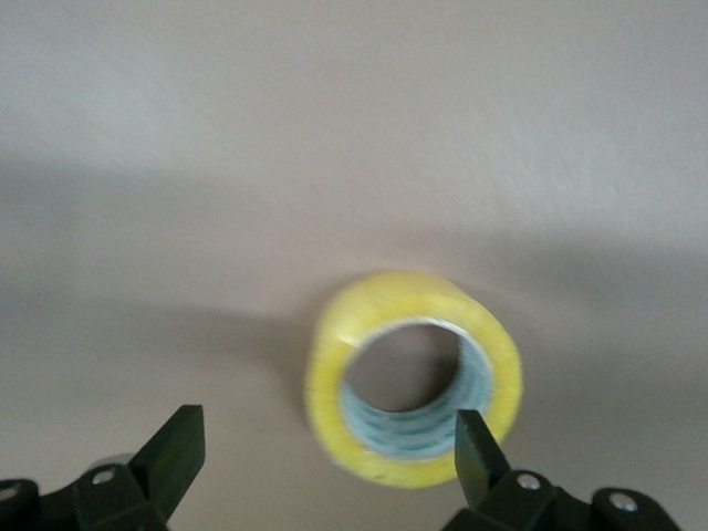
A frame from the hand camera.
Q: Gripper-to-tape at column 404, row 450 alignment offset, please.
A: 3.6 centimetres to the right, then 4.4 centimetres down
